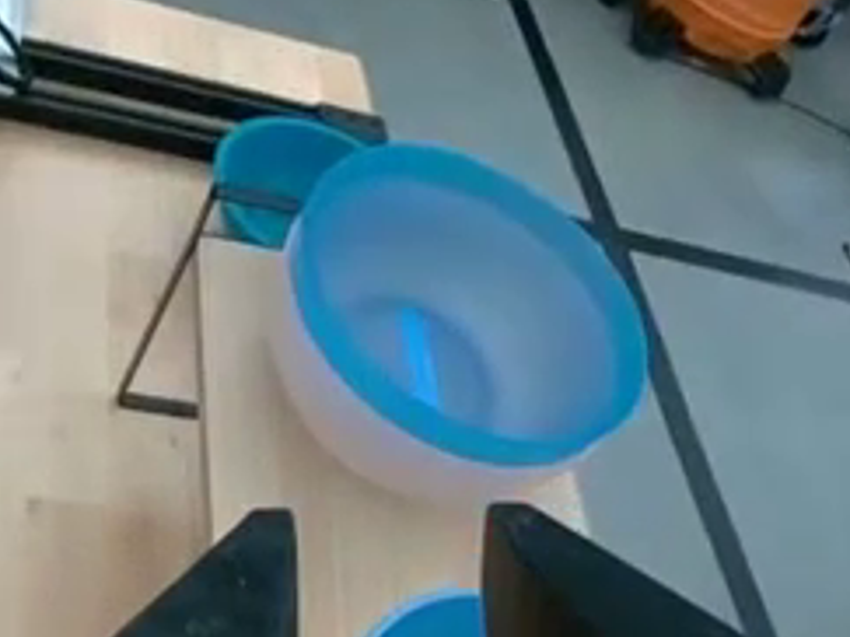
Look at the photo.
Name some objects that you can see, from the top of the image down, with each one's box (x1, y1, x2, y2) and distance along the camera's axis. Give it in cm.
- blue bowl: [213, 116, 364, 248], 81.0 cm
- blue bowl: [287, 144, 647, 500], 58.5 cm

